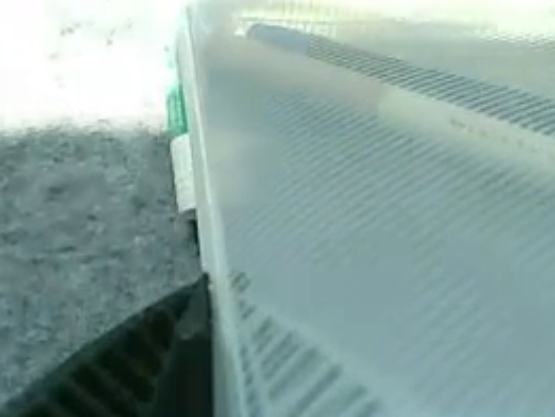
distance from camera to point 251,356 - 0.121 m
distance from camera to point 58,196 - 0.277 m
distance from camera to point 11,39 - 0.286 m
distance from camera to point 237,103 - 0.230 m
